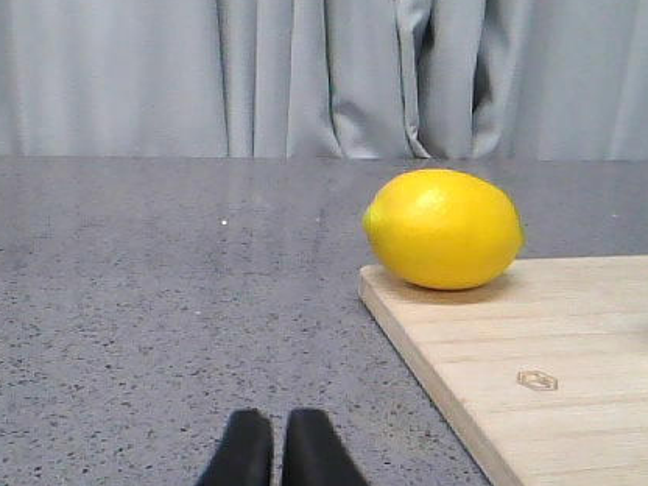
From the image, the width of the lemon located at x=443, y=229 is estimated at 8.1 centimeters.
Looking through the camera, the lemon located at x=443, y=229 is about 38.2 centimeters away.
